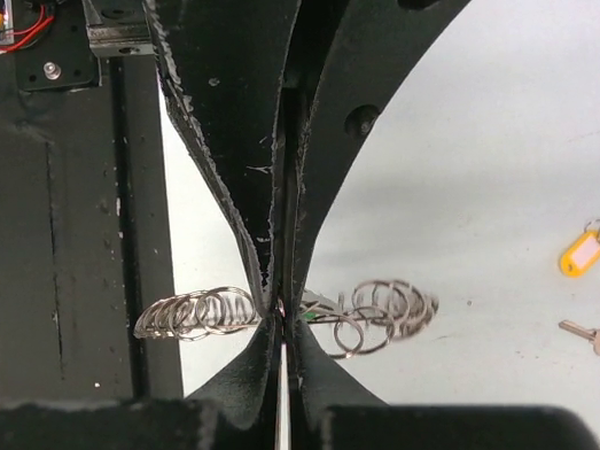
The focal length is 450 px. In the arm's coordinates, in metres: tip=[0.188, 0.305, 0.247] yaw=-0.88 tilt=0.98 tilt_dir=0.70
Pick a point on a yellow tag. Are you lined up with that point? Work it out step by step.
Yellow tag: at (585, 251)
Spot straight below the gripper: (292, 313)
Error right in the picture ≈ 0.244 m
Error up in the picture ≈ 0.049 m
Picture right, in the arm's axes = (cos(yaw), sin(yaw)) = (cos(-0.88), sin(-0.88)) = (0.637, -0.771)
Picture up, in the arm's axes = (-sin(yaw), cos(yaw)) = (0.771, 0.637)
Move = error right * picture right + error up * picture up = 0.244 * (0.637, -0.771) + 0.049 * (0.771, 0.637) = (0.193, -0.157) m
Goal = tip + move = (0.188, 0.305) + (0.193, -0.157) = (0.381, 0.148) m
Distance to move = sqrt(0.193^2 + (-0.157)^2) = 0.249 m
Lined up (within 0.02 m)? 0.249 >= 0.02, so no
